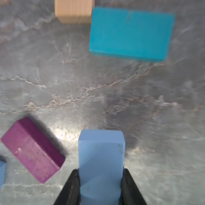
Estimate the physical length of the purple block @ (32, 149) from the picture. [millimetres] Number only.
58
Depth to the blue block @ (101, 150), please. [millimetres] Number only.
76
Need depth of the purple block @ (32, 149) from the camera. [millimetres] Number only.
118
